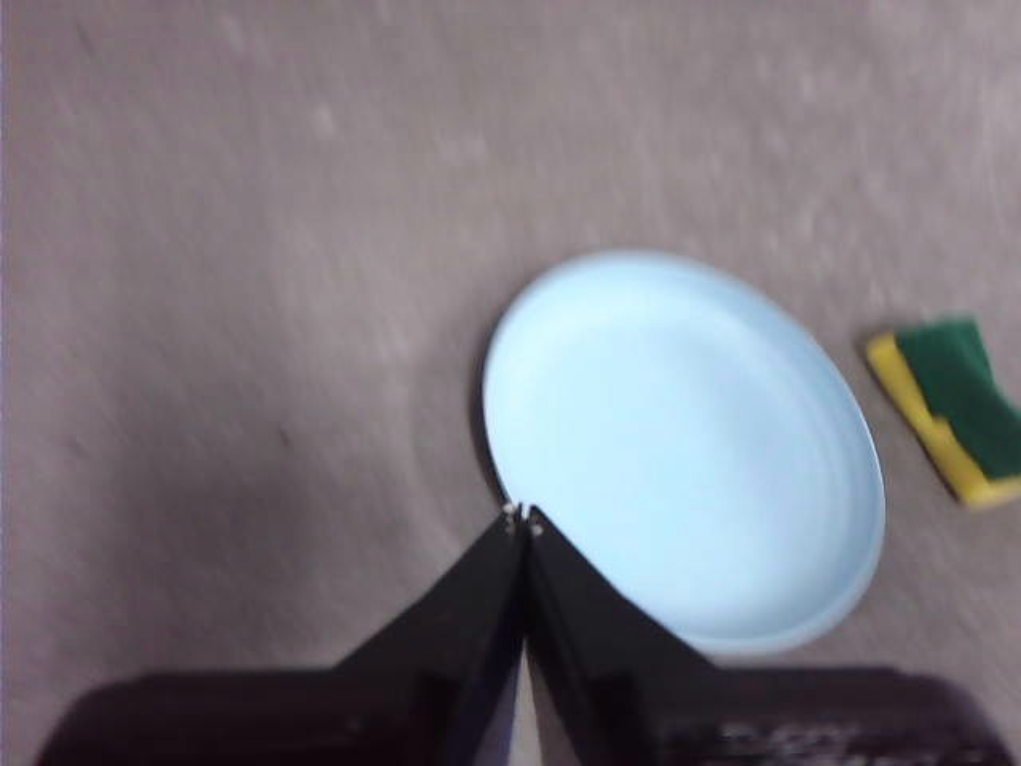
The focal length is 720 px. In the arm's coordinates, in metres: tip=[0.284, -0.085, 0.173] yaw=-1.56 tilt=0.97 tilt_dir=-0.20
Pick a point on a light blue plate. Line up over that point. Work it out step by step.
Light blue plate: pixel (667, 415)
Where the gripper would land: (391, 700)
Error right in the picture ≈ 0.127 m
Error up in the picture ≈ 0.139 m
Picture right, in the arm's axes = (cos(yaw), sin(yaw)) = (cos(-1.56), sin(-1.56)) = (0.011, -1.000)
Picture up, in the arm's axes = (-sin(yaw), cos(yaw)) = (1.000, 0.011)
Move = error right × picture right + error up × picture up = 0.127 × (0.011, -1.000) + 0.139 × (1.000, 0.011) = (0.140, -0.125) m
New position = tip + move = (0.284, -0.085) + (0.140, -0.125) = (0.424, -0.210) m
Distance to move = √(0.140² + (-0.125)²) = 0.188 m
Lined up already (within 0.02 m)? 0.188 ≥ 0.02, so no
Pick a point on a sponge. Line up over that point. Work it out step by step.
Sponge: pixel (934, 371)
Where the gripper would land: (391, 700)
Error right in the picture ≈ 0.267 m
Error up in the picture ≈ 0.167 m
Picture right, in the arm's axes = (cos(yaw), sin(yaw)) = (cos(-1.56), sin(-1.56)) = (0.011, -1.000)
Picture up, in the arm's axes = (-sin(yaw), cos(yaw)) = (1.000, 0.011)
Move = error right × picture right + error up × picture up = 0.267 × (0.011, -1.000) + 0.167 × (1.000, 0.011) = (0.170, -0.265) m
New position = tip + move = (0.284, -0.085) + (0.170, -0.265) = (0.454, -0.350) m
Distance to move = √(0.170² + (-0.265)²) = 0.315 m
Lined up already (within 0.02 m)? 0.315 ≥ 0.02, so no
